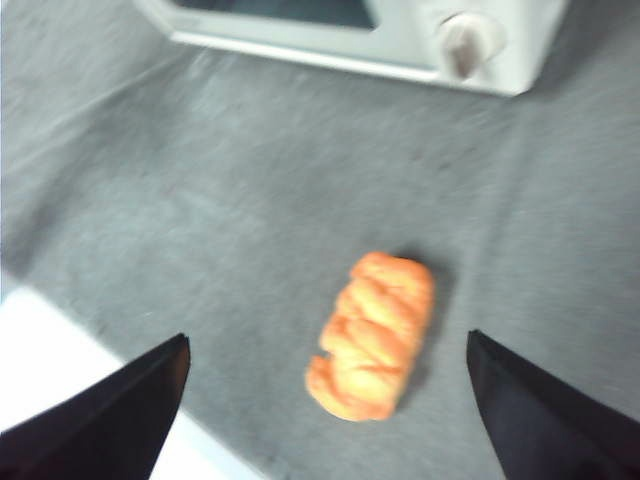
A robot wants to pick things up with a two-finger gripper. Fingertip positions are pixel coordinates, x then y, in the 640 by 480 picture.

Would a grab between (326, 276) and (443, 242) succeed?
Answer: No

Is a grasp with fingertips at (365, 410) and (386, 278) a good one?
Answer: No

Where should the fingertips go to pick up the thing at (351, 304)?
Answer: [[325, 312], [438, 366]]

